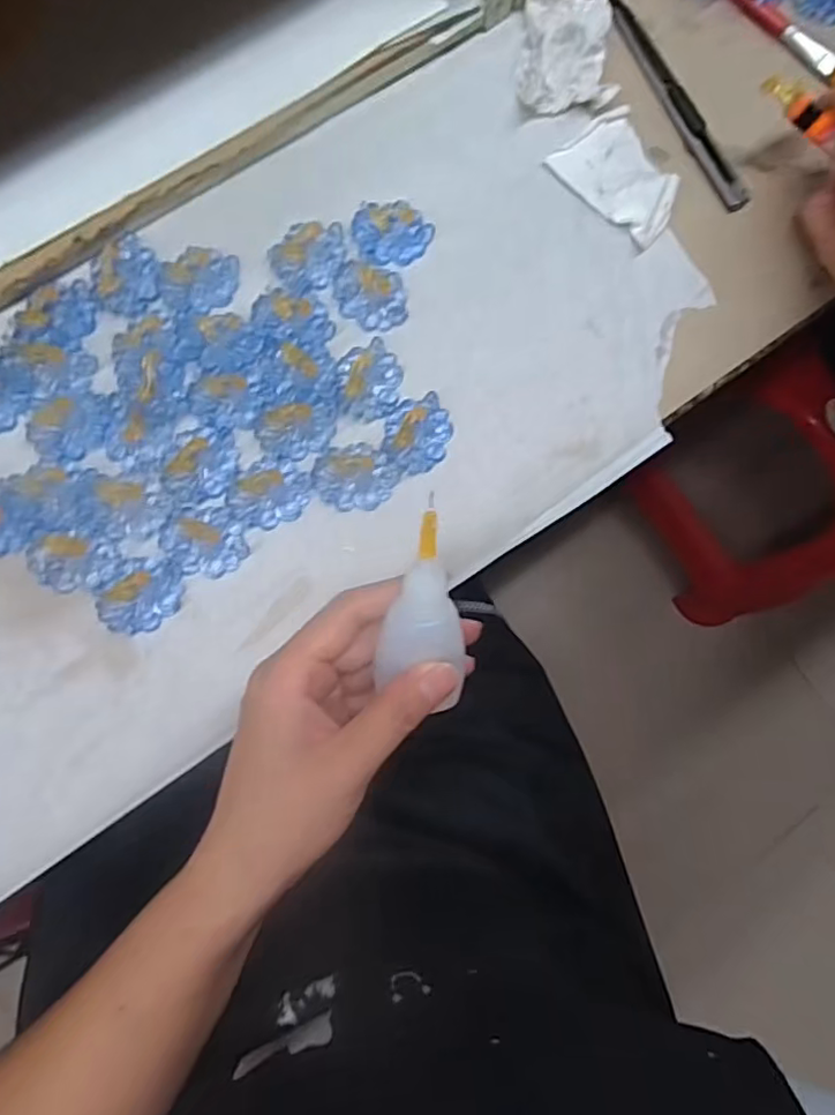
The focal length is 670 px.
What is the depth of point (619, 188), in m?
0.33
